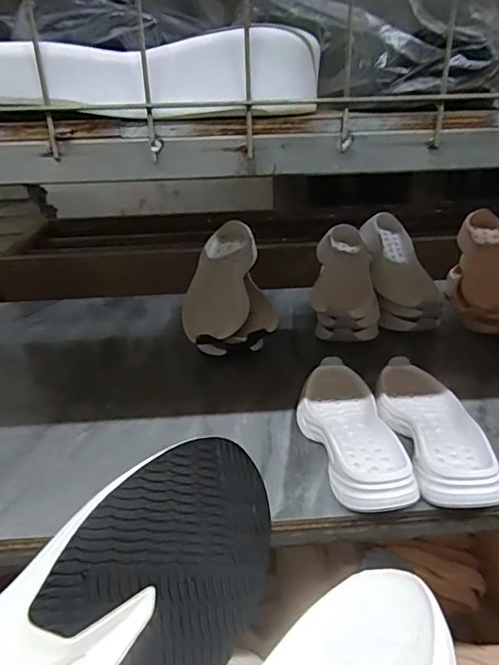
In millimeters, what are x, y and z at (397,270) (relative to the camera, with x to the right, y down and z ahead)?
(268, -113, 923)

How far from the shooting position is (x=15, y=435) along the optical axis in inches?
26.74

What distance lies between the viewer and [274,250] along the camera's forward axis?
1668 millimetres

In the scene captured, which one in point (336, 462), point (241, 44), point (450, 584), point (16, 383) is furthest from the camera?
point (450, 584)

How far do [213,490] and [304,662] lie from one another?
0.346 ft

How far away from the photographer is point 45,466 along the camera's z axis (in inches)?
24.09

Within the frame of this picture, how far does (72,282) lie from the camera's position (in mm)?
1859

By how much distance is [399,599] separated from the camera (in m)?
0.282

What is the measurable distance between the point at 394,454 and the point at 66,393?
0.501m

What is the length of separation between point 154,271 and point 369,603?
1680 millimetres

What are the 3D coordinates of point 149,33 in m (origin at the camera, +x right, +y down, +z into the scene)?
(-0.076, -0.227, 0.386)

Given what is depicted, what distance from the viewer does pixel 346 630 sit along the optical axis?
28.6 cm

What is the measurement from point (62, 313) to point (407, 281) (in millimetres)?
684

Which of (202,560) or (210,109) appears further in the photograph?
(210,109)

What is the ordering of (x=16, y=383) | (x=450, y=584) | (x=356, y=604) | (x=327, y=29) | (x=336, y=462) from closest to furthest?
(x=356, y=604) → (x=327, y=29) → (x=336, y=462) → (x=16, y=383) → (x=450, y=584)

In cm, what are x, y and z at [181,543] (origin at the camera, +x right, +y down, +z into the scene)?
(-3.7, 11.5, 27.9)

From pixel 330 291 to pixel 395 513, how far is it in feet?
1.299

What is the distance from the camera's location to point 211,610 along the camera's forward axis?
27.6 cm

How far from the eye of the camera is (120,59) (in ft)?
1.102

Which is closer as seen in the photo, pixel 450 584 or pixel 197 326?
pixel 197 326

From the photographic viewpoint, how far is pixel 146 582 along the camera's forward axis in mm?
262

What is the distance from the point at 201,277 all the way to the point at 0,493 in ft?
1.563
